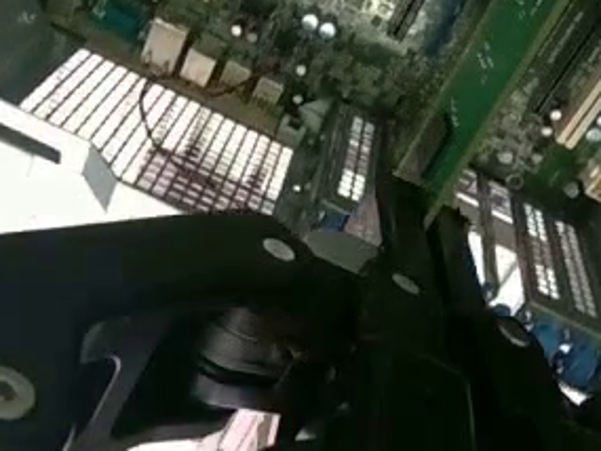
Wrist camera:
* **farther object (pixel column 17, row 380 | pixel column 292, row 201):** Pixel column 292, row 201
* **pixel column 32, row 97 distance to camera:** 35 cm
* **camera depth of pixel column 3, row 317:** 8 cm
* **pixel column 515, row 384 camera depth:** 11 cm
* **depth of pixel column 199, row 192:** 35 cm
